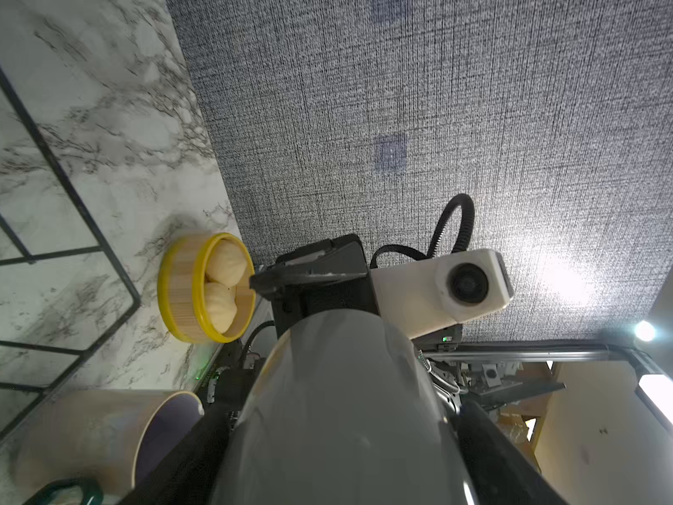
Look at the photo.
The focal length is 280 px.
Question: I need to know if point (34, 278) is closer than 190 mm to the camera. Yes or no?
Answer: no

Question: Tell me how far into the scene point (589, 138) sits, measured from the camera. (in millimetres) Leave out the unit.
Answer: 524

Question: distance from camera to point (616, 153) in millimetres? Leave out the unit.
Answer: 530

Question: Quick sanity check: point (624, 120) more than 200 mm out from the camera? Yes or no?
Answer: yes

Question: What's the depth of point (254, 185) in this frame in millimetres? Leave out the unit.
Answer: 628

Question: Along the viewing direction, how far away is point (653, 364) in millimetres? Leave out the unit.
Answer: 647

